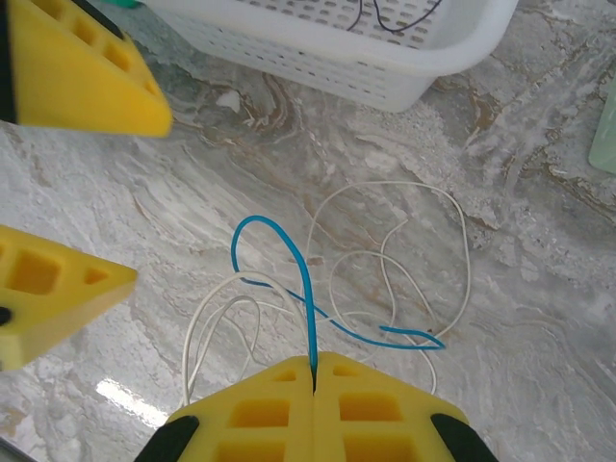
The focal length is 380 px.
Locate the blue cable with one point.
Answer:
[307,276]

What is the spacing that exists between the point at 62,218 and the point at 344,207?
22.2cm

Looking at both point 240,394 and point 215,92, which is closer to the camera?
point 240,394

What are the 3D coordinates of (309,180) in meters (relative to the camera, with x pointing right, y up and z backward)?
(0.000, 0.038, -0.281)

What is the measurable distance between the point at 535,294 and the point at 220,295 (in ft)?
0.691

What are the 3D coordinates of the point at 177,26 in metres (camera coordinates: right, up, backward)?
(-0.098, 0.153, -0.277)

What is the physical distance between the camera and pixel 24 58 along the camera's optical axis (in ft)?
0.431

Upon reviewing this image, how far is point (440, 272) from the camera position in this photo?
0.252 metres

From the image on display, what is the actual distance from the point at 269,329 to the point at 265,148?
13.6cm

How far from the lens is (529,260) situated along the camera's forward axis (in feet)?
0.814

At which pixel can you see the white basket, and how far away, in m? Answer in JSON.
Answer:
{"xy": [385, 82], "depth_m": 0.227}

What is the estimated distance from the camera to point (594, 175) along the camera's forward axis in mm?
258

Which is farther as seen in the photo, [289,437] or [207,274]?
[207,274]

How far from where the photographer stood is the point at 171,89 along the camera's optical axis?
1.039ft

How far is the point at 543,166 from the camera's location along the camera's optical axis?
0.264 metres

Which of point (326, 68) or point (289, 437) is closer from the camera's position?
point (289, 437)

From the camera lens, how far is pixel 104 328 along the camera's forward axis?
10.53 inches

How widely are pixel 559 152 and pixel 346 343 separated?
0.664 ft

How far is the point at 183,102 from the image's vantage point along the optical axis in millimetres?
312
